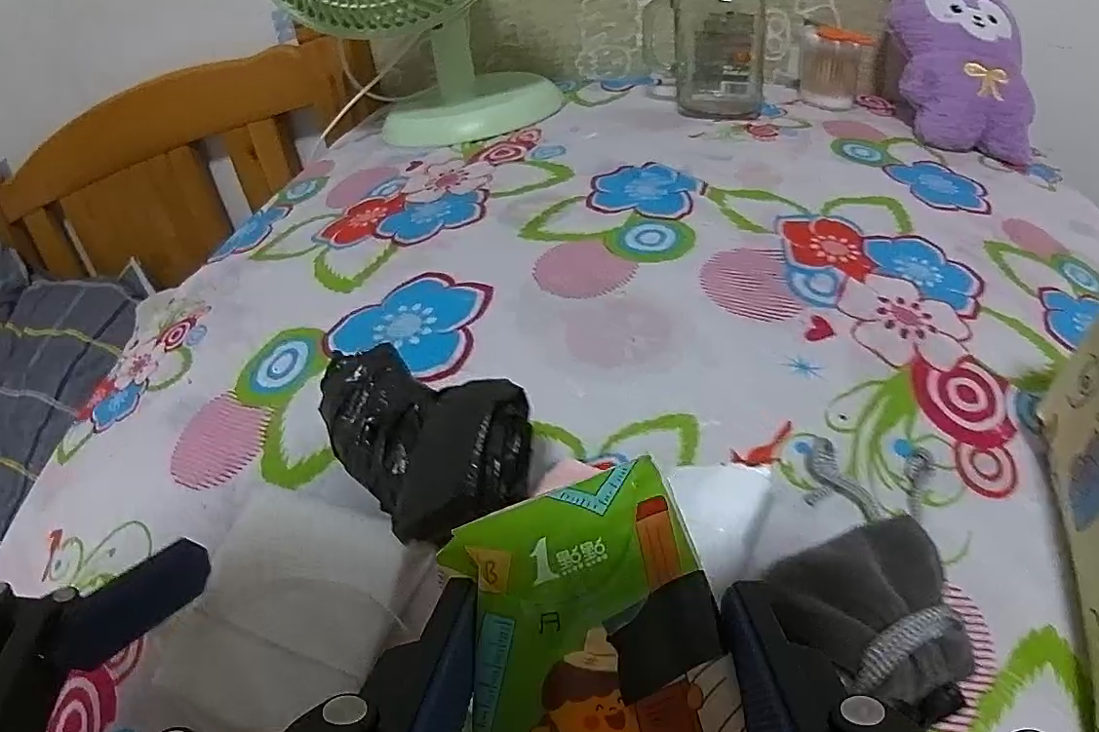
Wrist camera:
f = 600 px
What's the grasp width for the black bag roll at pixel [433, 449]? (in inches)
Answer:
Probably around 1.9 inches.
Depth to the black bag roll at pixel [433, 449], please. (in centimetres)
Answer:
That's 17.3 centimetres.
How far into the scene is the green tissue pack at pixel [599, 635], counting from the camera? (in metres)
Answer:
Roughly 0.112 metres.
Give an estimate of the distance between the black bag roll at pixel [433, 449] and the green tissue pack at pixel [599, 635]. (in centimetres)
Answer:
Looks like 8.6 centimetres.
